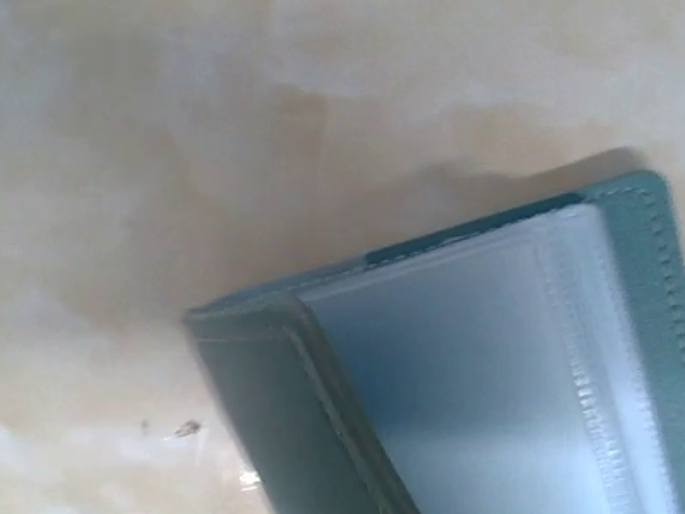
the spot at pixel (499,36) distance to camera (centimeters)	13.2
the spot at pixel (393,377) camera distance (centimeters)	12.0
the spot at pixel (158,475) camera distance (centimeters)	15.0
range to the spot at pixel (386,47) (centimeters)	13.3
depth of the spot at pixel (452,91) (centimeters)	13.4
